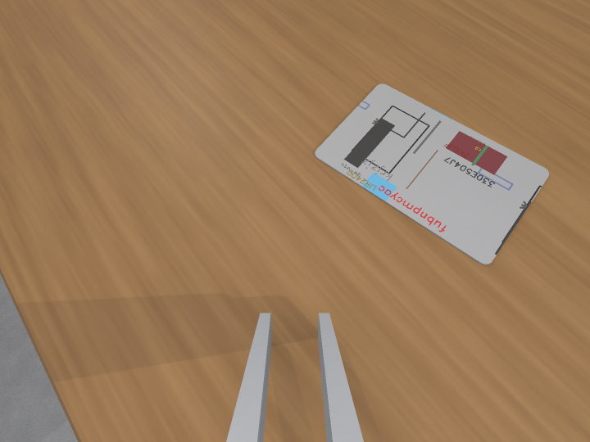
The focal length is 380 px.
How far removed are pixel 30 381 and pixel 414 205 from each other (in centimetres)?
120.9

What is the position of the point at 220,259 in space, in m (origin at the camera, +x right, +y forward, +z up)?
(-0.030, 0.154, -0.016)

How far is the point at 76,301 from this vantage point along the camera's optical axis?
15.0 cm

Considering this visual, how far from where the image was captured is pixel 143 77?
0.658 feet

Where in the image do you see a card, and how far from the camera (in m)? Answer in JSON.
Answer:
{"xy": [434, 171], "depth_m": 0.163}

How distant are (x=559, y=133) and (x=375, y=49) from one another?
0.313 ft

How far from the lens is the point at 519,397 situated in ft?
0.411

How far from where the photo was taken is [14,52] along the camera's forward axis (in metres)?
0.216

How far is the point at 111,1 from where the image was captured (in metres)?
0.230

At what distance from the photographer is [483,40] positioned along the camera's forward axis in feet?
0.637

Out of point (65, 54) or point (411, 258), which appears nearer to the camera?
point (411, 258)

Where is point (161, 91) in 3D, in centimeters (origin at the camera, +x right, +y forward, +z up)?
(-6.9, 19.5, 6.7)

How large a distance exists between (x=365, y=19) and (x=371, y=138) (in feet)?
0.267

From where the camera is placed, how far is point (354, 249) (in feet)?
0.496

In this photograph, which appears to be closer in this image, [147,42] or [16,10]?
[147,42]

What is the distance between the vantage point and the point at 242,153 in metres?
0.175

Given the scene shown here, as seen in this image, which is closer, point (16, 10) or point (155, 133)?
point (155, 133)

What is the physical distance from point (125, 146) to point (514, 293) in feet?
0.588
